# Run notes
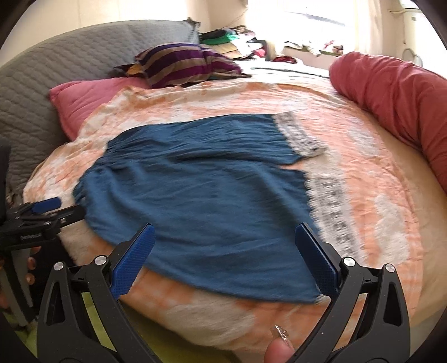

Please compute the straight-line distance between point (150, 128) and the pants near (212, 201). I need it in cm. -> 30.0 centimetres
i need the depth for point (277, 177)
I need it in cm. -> 25.6 centimetres
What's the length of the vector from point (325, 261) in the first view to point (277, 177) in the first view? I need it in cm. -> 19.8 centimetres
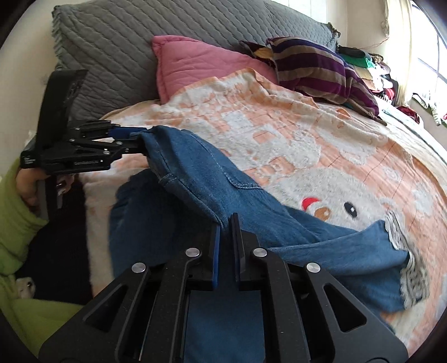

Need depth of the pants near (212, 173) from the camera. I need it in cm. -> 15.4 centimetres
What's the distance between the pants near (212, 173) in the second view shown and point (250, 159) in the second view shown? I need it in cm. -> 17.6 centimetres
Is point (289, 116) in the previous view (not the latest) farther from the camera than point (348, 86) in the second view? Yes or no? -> no
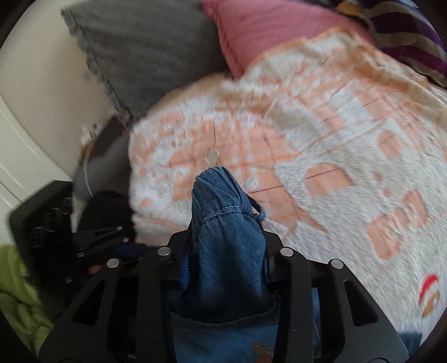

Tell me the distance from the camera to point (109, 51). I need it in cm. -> 33.8 centimetres
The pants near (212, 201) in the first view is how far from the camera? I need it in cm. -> 23.1 centimetres
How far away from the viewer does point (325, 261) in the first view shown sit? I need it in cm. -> 6.6 centimetres
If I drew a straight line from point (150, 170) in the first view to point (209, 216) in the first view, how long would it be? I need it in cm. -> 15.5 centimetres
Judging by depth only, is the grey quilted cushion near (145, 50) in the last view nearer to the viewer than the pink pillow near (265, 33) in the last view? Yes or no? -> no
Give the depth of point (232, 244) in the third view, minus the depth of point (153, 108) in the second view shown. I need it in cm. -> -38.3 centimetres
